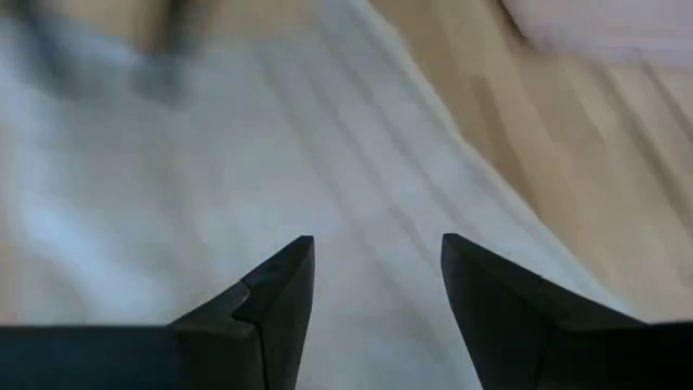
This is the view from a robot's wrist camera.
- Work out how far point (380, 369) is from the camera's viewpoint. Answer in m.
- 0.147 meters
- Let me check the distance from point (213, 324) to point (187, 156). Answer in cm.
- 14.6 centimeters
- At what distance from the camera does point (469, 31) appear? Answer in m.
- 0.276 meters
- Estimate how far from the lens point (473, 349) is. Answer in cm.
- 8.5 centimeters
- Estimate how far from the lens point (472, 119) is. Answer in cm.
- 22.9 centimeters
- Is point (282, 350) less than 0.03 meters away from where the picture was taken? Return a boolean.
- false
